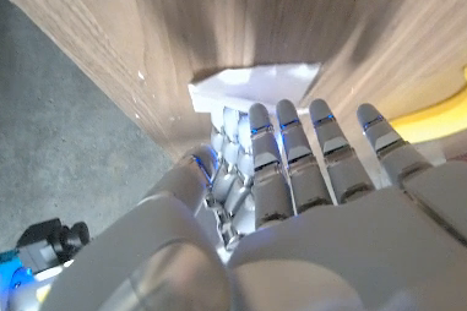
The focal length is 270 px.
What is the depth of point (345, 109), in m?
0.301
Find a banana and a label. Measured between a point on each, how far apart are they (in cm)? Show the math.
Banana: at (441, 109), depth ≈ 30.0 cm
Label: at (254, 85), depth ≈ 22.4 cm
Offset across the image ≈ 20.1 cm
Depth offset = 30.0 - 22.4 = 7.6 cm
Total distance = √(offset across the image² + depth offset²) = √(20.1² + 7.6²) = 21.5 cm
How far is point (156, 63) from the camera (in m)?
0.184
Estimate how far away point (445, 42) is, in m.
0.198
